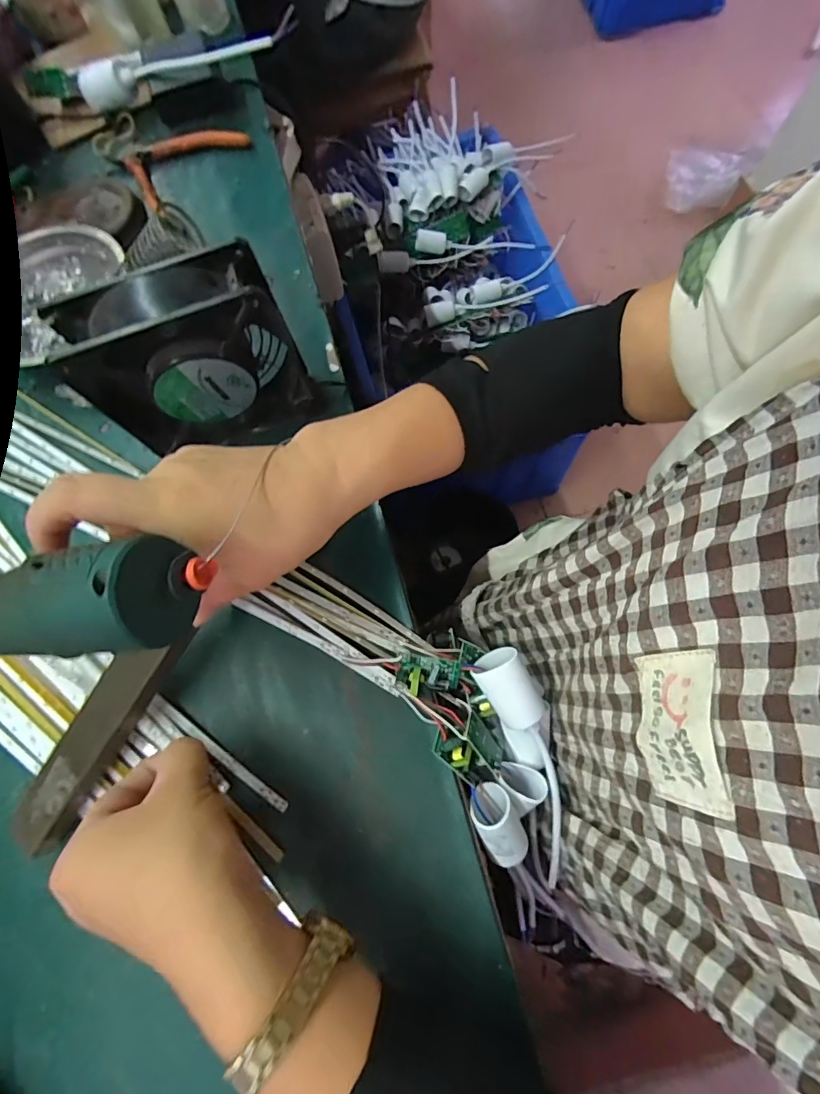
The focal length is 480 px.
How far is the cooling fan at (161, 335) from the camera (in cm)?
30.6
